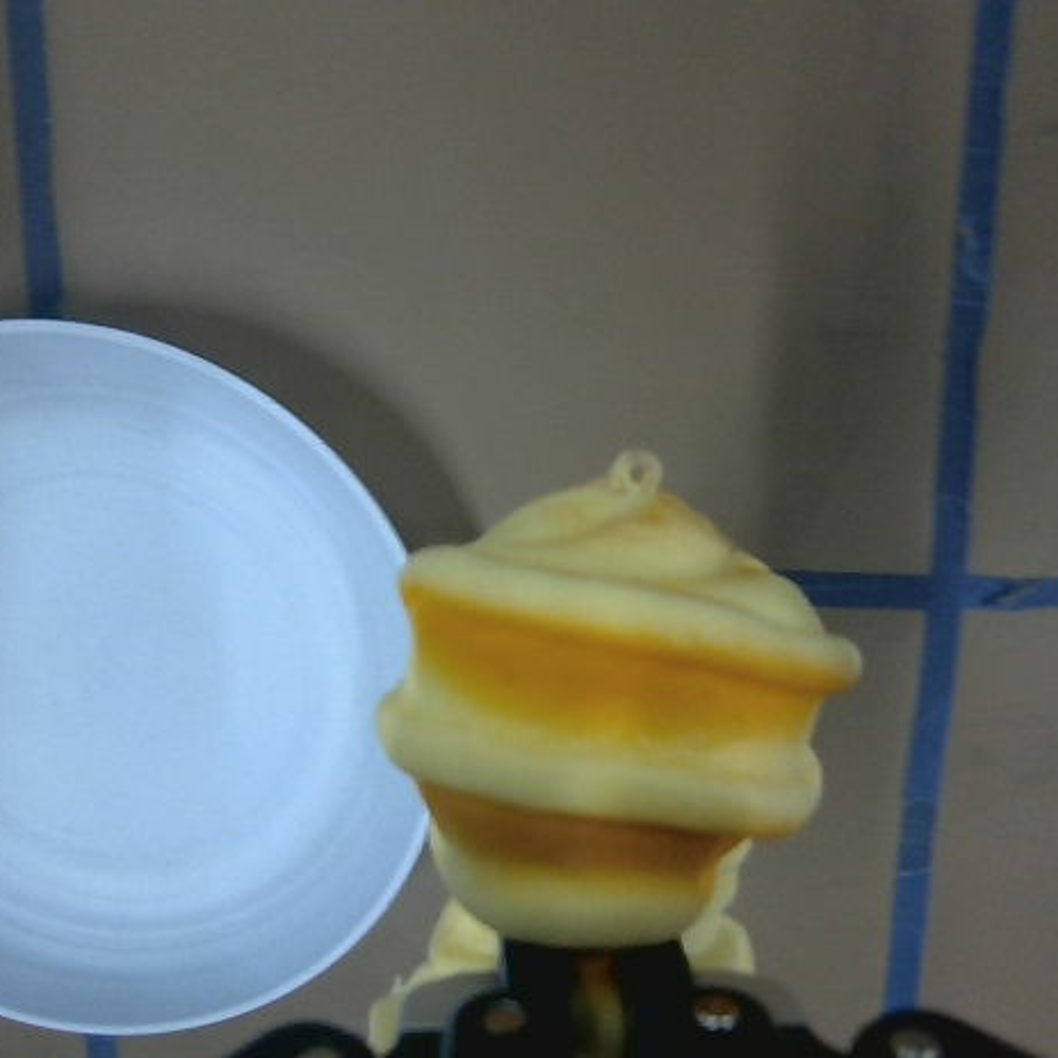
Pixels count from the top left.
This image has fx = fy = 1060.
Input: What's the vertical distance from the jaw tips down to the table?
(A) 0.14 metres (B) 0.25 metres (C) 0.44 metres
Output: (A) 0.14 metres
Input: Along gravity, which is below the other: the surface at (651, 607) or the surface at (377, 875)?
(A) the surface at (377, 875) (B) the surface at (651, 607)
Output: (A) the surface at (377, 875)
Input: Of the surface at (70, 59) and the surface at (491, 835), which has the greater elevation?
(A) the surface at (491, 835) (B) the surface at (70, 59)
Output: (A) the surface at (491, 835)
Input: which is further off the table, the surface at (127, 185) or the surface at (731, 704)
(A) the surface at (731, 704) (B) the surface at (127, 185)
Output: (A) the surface at (731, 704)
